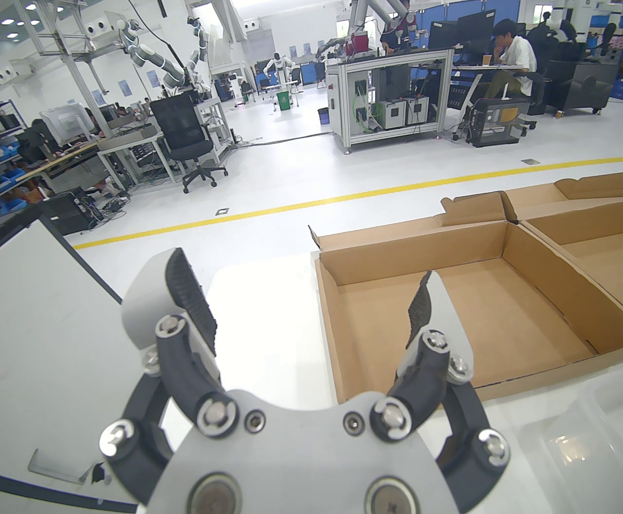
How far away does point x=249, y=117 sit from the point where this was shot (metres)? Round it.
around 5.4 m
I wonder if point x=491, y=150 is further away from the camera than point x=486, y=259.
yes
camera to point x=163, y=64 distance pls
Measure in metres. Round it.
around 2.6 m
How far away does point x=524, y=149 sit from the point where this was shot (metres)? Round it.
around 2.2 m
